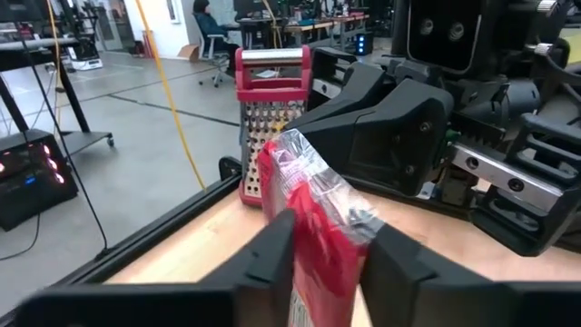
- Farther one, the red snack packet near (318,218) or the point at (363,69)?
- the point at (363,69)
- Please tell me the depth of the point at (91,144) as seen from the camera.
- 2753 mm
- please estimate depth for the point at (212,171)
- 2430 mm
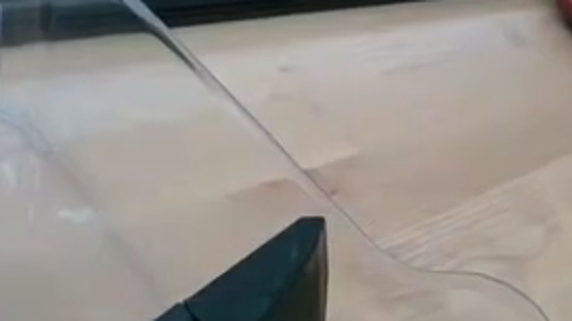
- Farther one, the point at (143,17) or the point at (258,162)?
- the point at (143,17)
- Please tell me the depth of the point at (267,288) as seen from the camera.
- 82 mm
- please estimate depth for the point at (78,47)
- 334 mm
